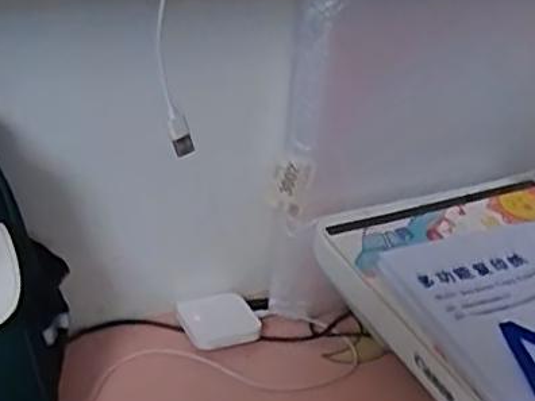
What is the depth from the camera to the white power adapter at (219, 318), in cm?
80.0
